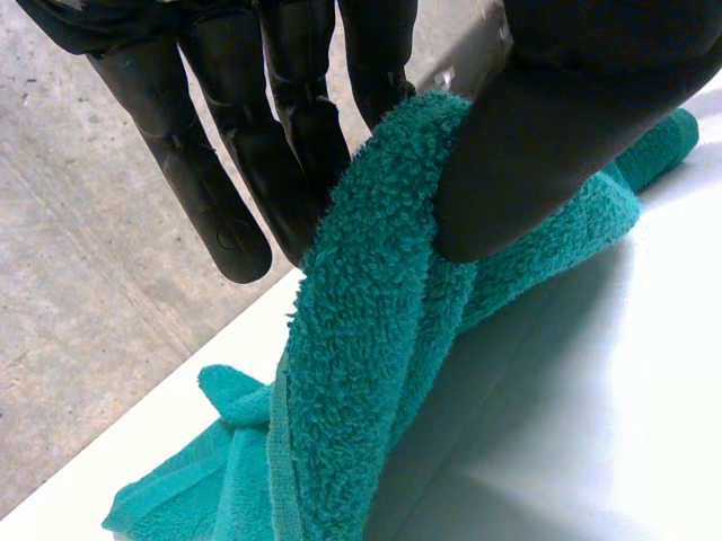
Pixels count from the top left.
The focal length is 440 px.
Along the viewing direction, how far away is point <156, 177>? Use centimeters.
66.4
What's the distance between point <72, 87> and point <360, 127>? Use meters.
0.495
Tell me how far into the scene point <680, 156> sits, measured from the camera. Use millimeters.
334
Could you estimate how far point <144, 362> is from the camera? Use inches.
25.1
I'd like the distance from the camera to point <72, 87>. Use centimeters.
60.8
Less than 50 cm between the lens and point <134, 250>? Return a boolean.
false
